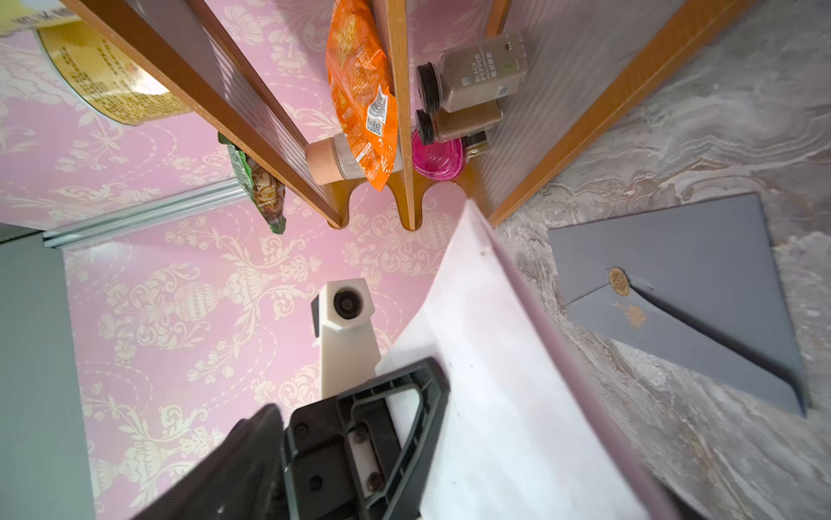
<question>Euclidean distance, fingertips → the envelope @ (697, 307), in metres?</question>
<answer>0.210 metres.</answer>
